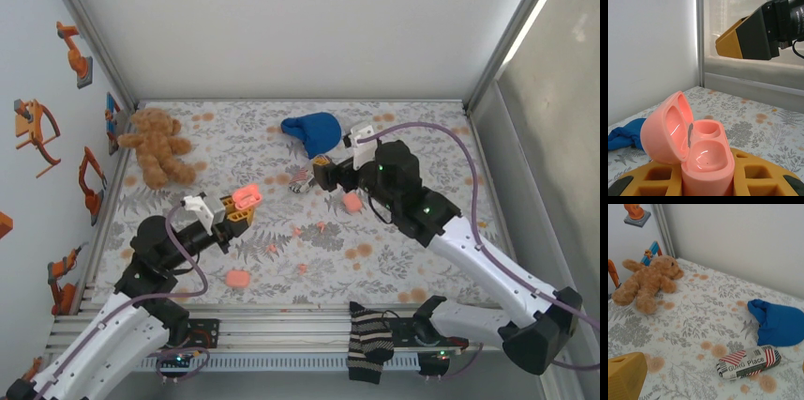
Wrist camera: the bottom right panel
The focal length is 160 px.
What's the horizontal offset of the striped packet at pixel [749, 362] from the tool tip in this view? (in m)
0.060 m to the right
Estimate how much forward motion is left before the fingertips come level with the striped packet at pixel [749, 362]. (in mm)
212 mm
